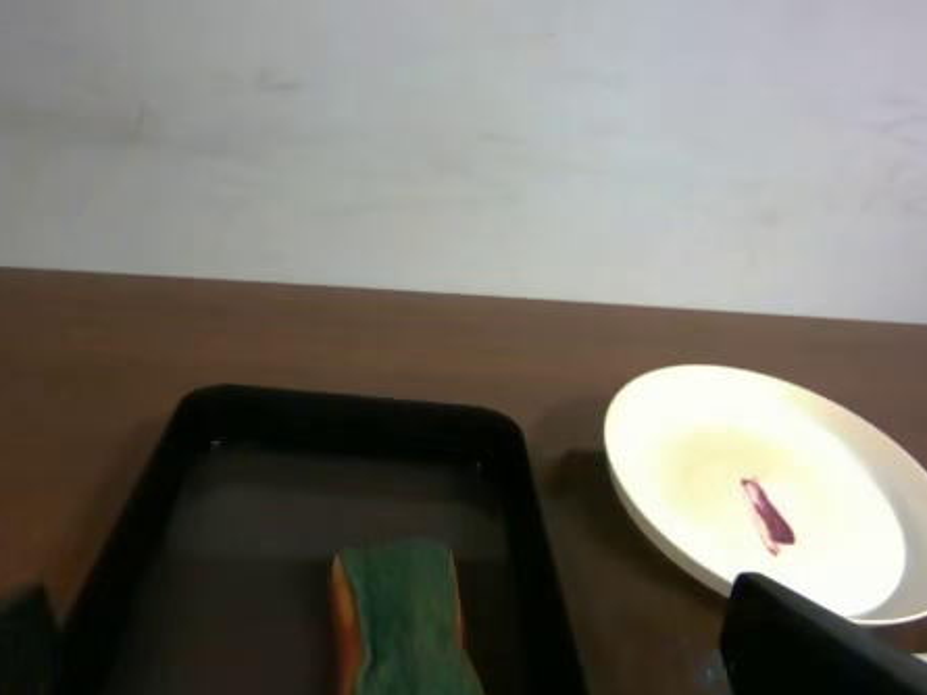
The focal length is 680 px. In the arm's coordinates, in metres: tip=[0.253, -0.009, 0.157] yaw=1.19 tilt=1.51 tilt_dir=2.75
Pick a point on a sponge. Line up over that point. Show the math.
Sponge: at (409, 687)
Spot straight below the gripper: below the image
Offset right in the image: about 0.020 m
Offset up in the image: about 0.089 m
Image right, in the arm's axes = (cos(yaw), sin(yaw)) = (cos(1.19), sin(1.19)) = (0.372, 0.928)
Image up, in the arm's axes = (-sin(yaw), cos(yaw)) = (-0.928, 0.372)
Move = offset right * image right + offset up * image up = 0.020 * (0.372, 0.928) + 0.089 * (-0.928, 0.372) = (-0.075, 0.052) m
Goal = tip + move = (0.253, -0.009) + (-0.075, 0.052) = (0.178, 0.043) m
Distance to move = sqrt((-0.075)^2 + 0.052^2) = 0.091 m
Lined up before moving (within 0.02 m)? 0.091 >= 0.02, so no
